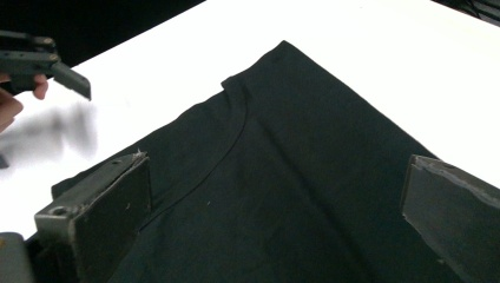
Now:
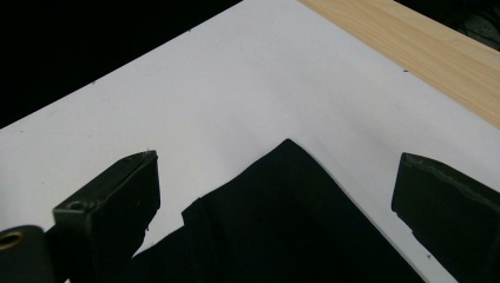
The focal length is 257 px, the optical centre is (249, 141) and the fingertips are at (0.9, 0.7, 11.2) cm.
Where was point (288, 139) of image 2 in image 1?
[284, 40]
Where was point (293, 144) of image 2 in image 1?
[289, 45]
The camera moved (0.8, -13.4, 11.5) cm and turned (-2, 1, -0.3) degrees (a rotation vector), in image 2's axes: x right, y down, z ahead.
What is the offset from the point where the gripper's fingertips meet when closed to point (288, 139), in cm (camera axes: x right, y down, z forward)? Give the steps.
Match in image 1: (284, 40)
Lens distortion: small
Corrected for the turn = (284, 40) rotated by (2, -1, 0.3) degrees = (280, 30)
Parallax in y = 30 - 139 = -109 px
Pixels from centre = 30 - 141 = -111 px
Depth = (focal length * move down - pixels from centre * move ahead) / parallax = (257 * (-13.4) - (-111) * 11.5) / (-109) = (-3443.8 - (-1276.5)) / (-109) = -2167.3 / (-109) = 19.9 cm
Right of the camera = (x - centre x) * depth / focal length = (288 - 249) * 19.9 / 257 = 3.0 cm
Down from the camera = (y - centre y) * depth / focal length = (139 - 141) * 19.9 / 257 = -0.2 cm
From the fingertips = (right, down, depth) - fingertips = (3.0, -0.2, 19.9) - (0.9, 0.7, 11.2) = (2.1, -0.9, 8.7) cm
Between the fingers? no
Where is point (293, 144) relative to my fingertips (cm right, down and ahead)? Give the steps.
Match in image 1: (289, 45)
Lens distortion: small
Corrected for the turn = (289, 45) rotated by (2, -1, 0.3) degrees = (285, 35)
Parallax in y = 35 - 144 = -109 px
Pixels from centre = 35 - 141 = -106 px
Depth = (focal length * move down - pixels from centre * move ahead) / parallax = (257 * (-13.4) - (-106) * 11.5) / (-109) = (-3443.8 - (-1219)) / (-109) = -2224.8 / (-109) = 20.4 cm
Right of the camera = (x - centre x) * depth / focal length = (293 - 249) * 20.4 / 257 = 3.5 cm
Down from the camera = (y - centre y) * depth / focal length = (144 - 141) * 20.4 / 257 = 0.2 cm
From the fingertips = (right, down, depth) - fingertips = (3.5, 0.2, 20.4) - (0.9, 0.7, 11.2) = (2.6, -0.5, 9.2) cm
Between the fingers? no
